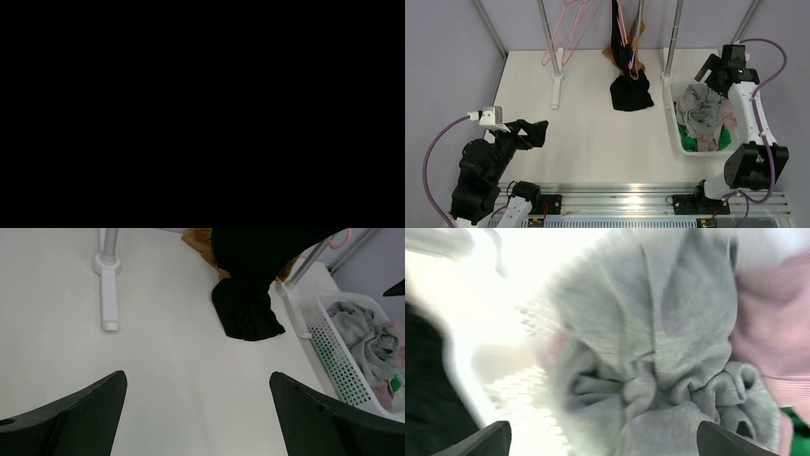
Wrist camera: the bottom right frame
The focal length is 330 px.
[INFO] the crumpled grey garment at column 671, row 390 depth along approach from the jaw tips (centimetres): 6.1
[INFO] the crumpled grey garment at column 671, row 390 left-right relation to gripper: right
